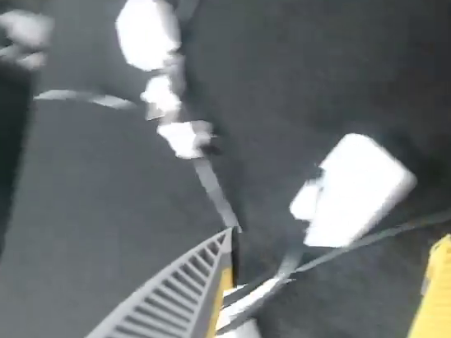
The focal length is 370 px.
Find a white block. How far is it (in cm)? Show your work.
Pixel: (355, 191)
Edge pixels: (305, 235), (388, 152)
Size in pixels = √((388 - 305)² + (235 - 152)²) = 117 px
Real size ≈ 6.4 cm
Distance = focal length · real size / size in pixels = 370 · 6.4 / 117 = 20.2 cm
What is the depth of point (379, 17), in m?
0.20
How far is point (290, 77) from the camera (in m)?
0.23
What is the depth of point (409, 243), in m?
0.18
